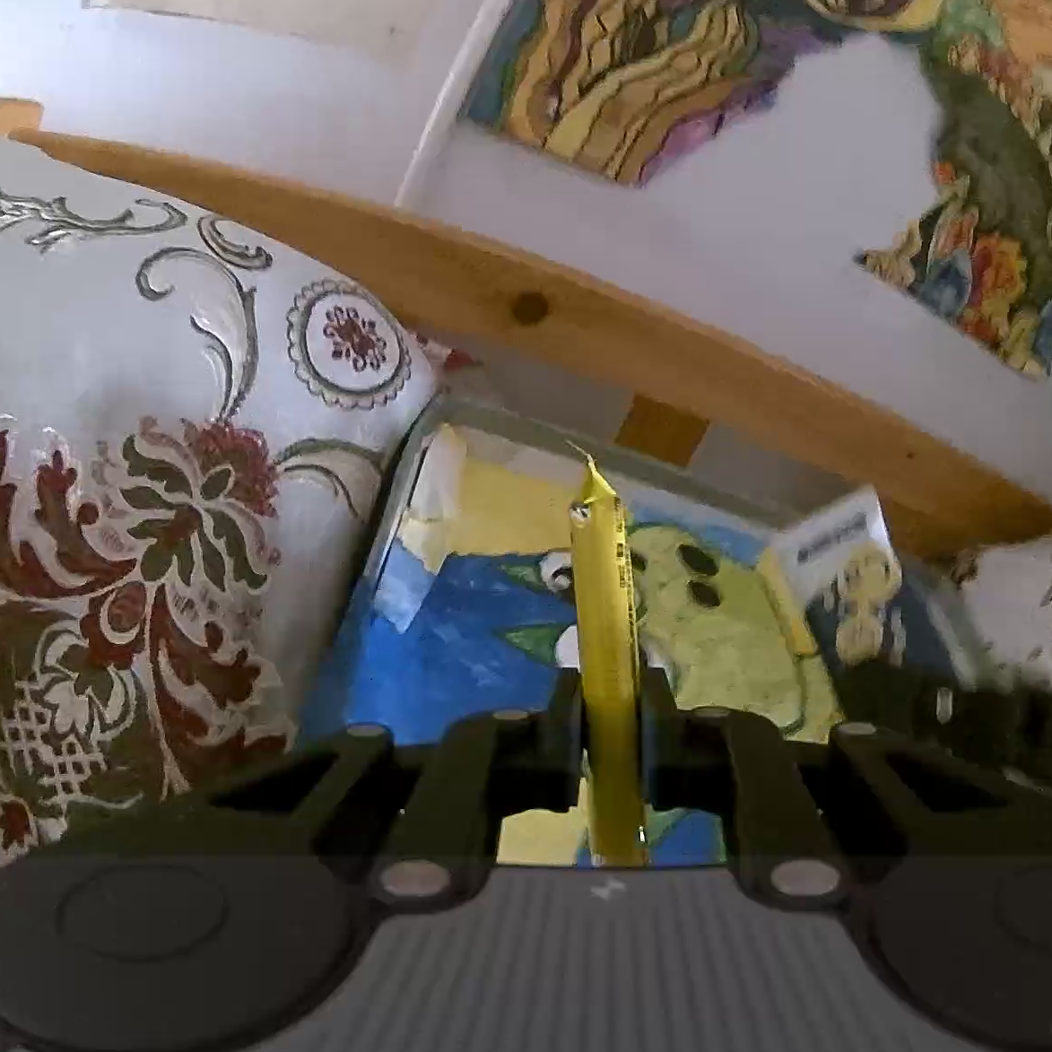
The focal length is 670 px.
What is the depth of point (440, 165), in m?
0.366
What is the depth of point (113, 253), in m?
0.181
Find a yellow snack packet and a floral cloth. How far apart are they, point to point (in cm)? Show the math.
Yellow snack packet: at (597, 514), depth ≈ 14.2 cm
Floral cloth: at (149, 417), depth ≈ 18.4 cm
Offset in the image plane ≈ 15.7 cm
Depth offset = 18.4 − 14.2 = 4.2 cm
Distance = √(offset in the image plane² + depth offset²) = √(15.7² + 4.2²) = 16.3 cm
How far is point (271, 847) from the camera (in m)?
0.060
